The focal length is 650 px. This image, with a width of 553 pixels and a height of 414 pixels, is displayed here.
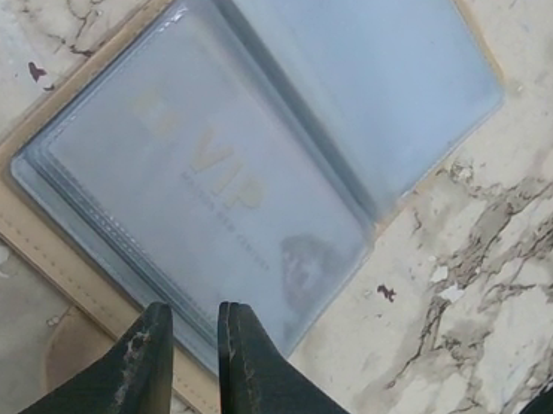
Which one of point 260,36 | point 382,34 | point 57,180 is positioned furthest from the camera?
point 382,34

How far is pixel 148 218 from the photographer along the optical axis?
0.163 metres

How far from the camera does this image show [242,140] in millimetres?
177

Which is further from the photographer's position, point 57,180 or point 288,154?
point 288,154

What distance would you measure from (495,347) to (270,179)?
0.137 metres

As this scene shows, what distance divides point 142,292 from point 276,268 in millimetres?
40

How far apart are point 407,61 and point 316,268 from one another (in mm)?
70

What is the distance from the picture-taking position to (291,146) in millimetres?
186

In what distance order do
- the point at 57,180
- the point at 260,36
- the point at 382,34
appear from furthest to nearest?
1. the point at 382,34
2. the point at 260,36
3. the point at 57,180

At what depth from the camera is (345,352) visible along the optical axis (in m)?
0.219

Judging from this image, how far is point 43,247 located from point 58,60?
47mm

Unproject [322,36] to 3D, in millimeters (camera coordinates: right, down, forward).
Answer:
(13, -49, 189)

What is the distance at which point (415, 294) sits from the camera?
0.235 m

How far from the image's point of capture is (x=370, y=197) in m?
0.206

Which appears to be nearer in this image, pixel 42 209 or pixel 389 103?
pixel 42 209

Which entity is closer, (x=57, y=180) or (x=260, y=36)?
(x=57, y=180)

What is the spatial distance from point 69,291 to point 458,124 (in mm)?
134

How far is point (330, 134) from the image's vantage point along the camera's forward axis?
0.638 ft

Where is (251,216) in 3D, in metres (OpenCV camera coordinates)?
(-0.007, 0.003, 0.180)

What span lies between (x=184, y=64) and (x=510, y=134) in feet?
0.472

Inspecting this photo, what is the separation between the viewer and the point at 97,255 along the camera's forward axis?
15.9cm

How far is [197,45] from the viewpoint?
168 mm

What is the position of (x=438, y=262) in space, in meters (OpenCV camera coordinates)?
(0.059, 0.021, 0.239)
